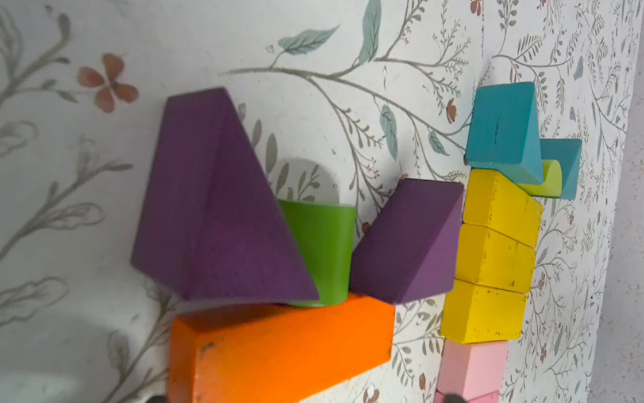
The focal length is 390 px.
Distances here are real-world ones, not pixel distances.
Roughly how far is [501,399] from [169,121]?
0.29 m

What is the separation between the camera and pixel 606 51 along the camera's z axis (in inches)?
14.65

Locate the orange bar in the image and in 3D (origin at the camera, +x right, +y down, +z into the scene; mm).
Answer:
(281, 361), at (-11, 40, 103)

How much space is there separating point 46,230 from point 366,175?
0.334ft

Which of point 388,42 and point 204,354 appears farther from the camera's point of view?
point 388,42

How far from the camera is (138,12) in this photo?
0.08 metres

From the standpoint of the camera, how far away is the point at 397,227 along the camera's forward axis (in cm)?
14.8

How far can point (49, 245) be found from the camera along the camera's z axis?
0.252 ft

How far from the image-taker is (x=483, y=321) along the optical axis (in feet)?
0.70

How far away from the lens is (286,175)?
119 mm

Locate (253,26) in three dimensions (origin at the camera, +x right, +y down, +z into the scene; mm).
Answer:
(-19, -45, 105)

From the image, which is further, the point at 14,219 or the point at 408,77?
the point at 408,77

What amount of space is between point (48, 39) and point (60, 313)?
52 mm

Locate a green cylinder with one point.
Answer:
(320,248)

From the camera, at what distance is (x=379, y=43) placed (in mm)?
144

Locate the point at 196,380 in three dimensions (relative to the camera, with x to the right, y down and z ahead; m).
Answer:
(-0.028, 0.038, 0.086)

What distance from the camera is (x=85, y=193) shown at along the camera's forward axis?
0.264 ft

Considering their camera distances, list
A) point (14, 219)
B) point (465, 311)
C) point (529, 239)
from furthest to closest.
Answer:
point (529, 239), point (465, 311), point (14, 219)
